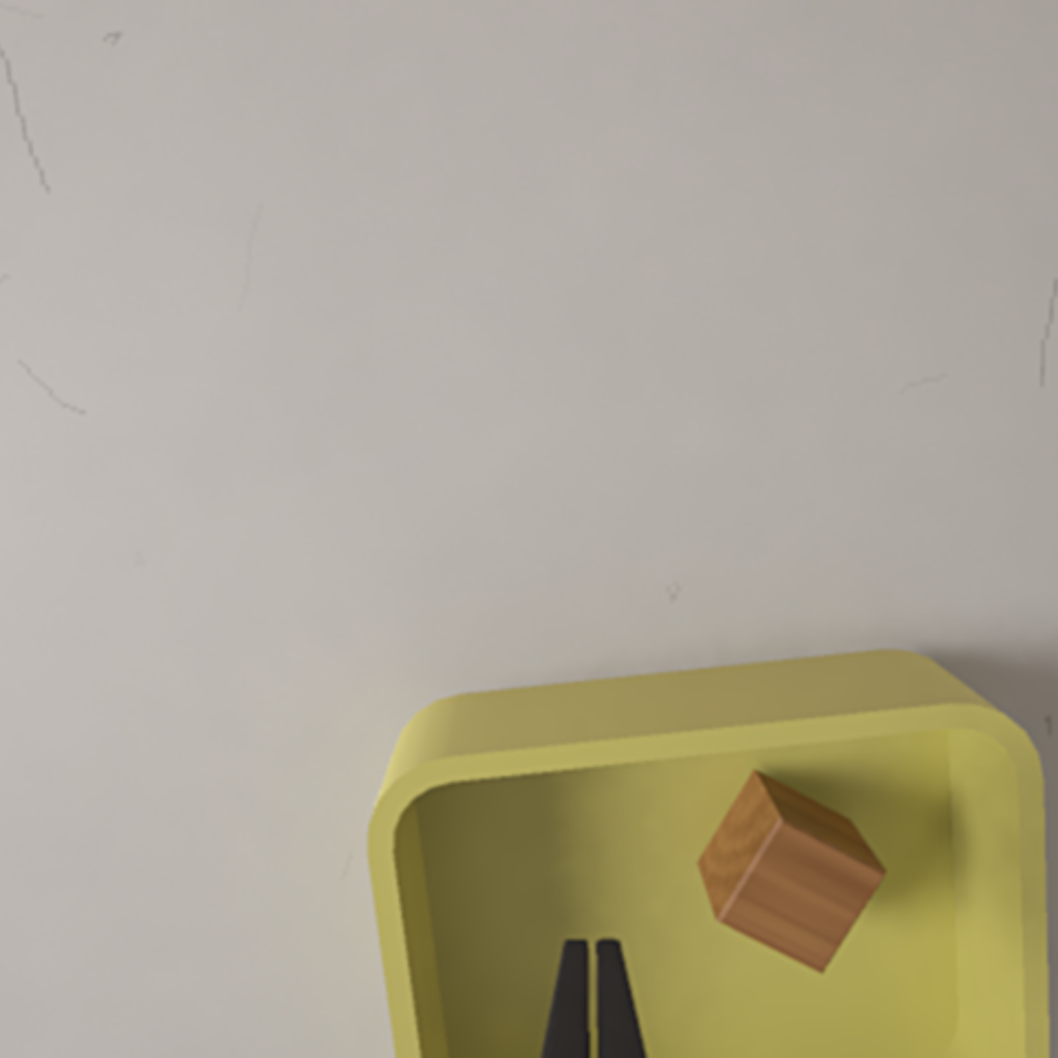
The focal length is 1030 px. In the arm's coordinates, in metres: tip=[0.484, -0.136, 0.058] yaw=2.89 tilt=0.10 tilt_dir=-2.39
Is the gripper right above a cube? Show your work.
Cube: pixel (787, 871)
Going straight down, the gripper lands at: (571, 770)
Offset right in the picture ≈ 0.038 m
Offset up in the picture ≈ -0.011 m
Picture right, in the arm's axes = (cos(yaw), sin(yaw)) = (cos(2.89), sin(2.89)) = (-0.969, 0.249)
Picture up, in the arm's axes = (-sin(yaw), cos(yaw)) = (-0.249, -0.969)
Move = offset right * picture right + offset up * picture up = 0.038 * (-0.969, 0.249) + (-0.011) * (-0.249, -0.969) = (-0.034, 0.020) m
Goal = tip + move = (0.484, -0.136) + (-0.034, 0.020) = (0.450, -0.116) m
Distance to move = sqrt((-0.034)^2 + 0.020^2) = 0.039 m
Lined up (within 0.02 m)? 0.039 >= 0.02, so no
